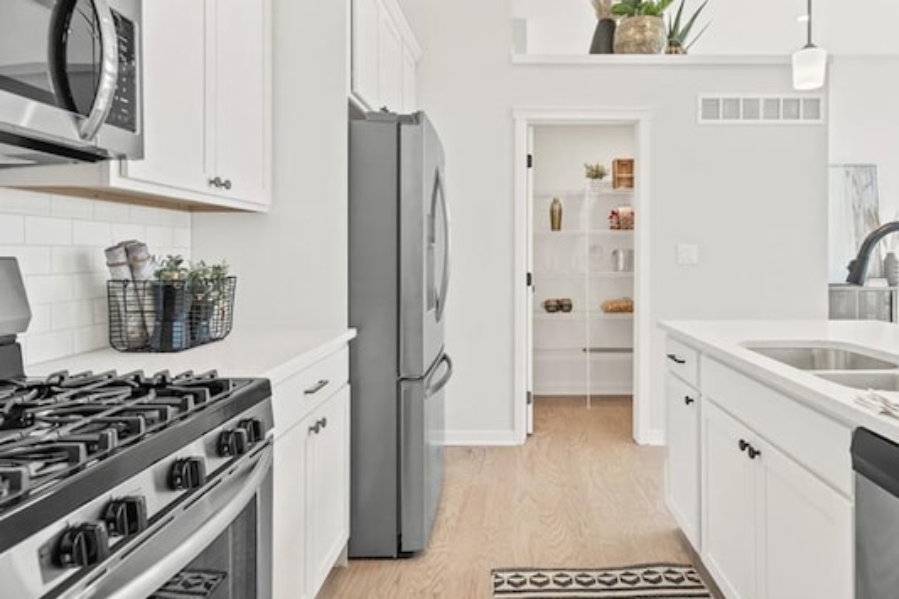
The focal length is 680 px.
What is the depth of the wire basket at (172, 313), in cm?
199.1
